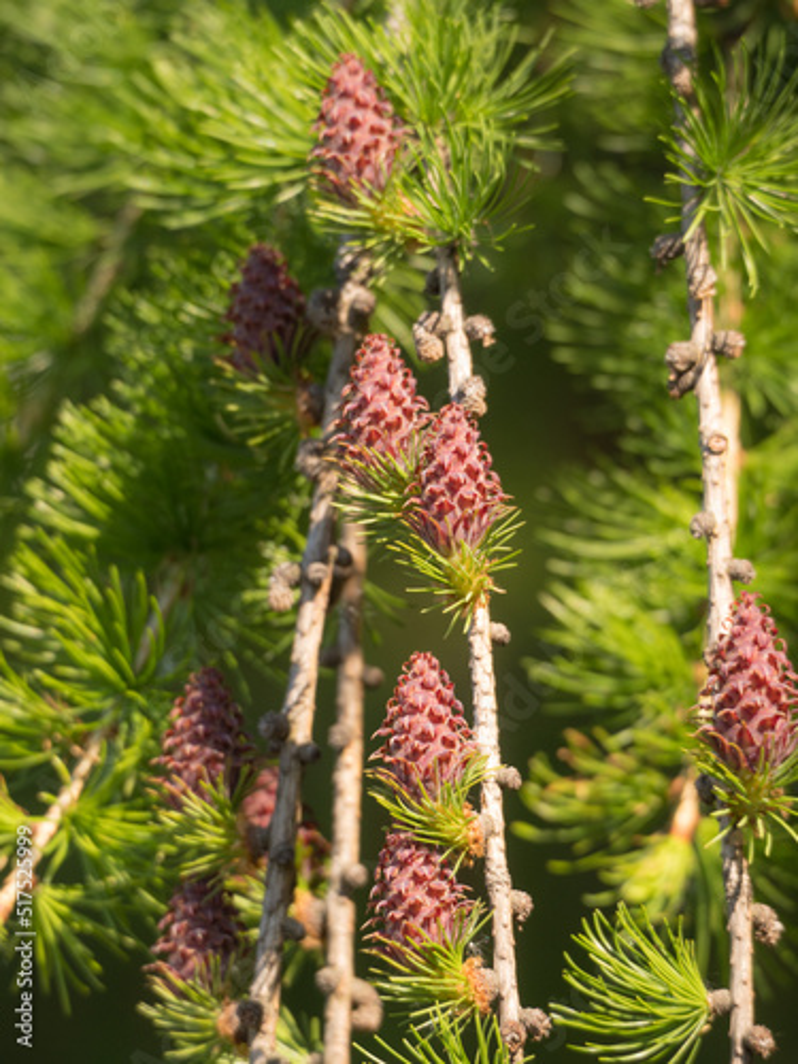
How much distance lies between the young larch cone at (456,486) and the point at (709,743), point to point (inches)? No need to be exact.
2
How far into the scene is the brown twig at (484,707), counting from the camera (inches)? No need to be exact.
11
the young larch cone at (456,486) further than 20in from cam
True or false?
false
